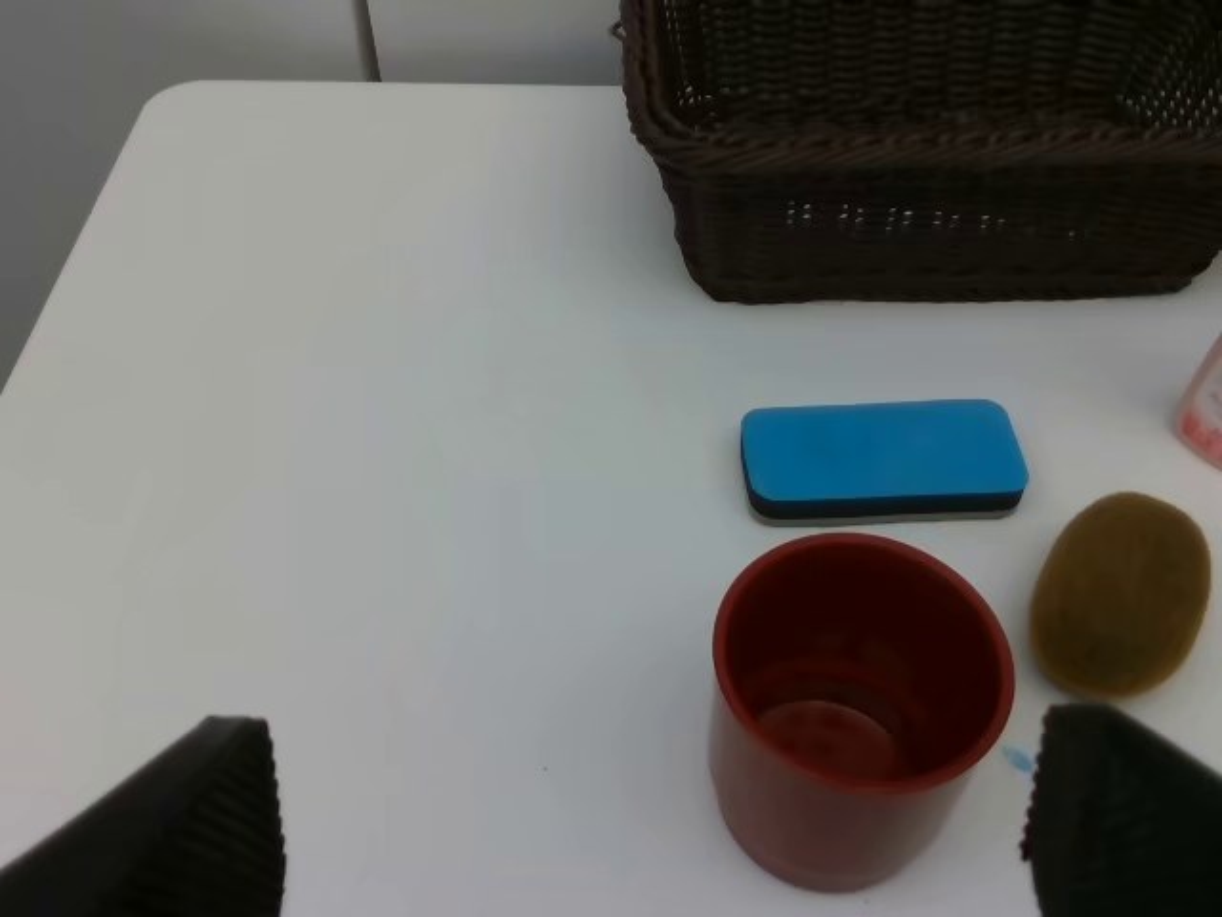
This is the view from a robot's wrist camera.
To crop the cup out of this picture while leaving the pink bottle at <1198, 419> in, which edge, left or right, should the crop come from?
(1) right
(2) left
(2) left
If the cup is struck on the side facing toward the pink bottle at <1198, 419>, which way does it get knocked from the camera's view, right or left?
(1) right
(2) left
(2) left
Is a small leftward camera yaw a good way to centre the blue eraser?
(1) yes
(2) no
(2) no
In image pixels, stepping by dx = x of the kiwi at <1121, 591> minus x of the blue eraser moves you which way, right or left?
(1) left
(2) right
(2) right
Suppose the kiwi gets bumped rightward in the photo. Does that move it toward the centre?
(1) yes
(2) no
(2) no
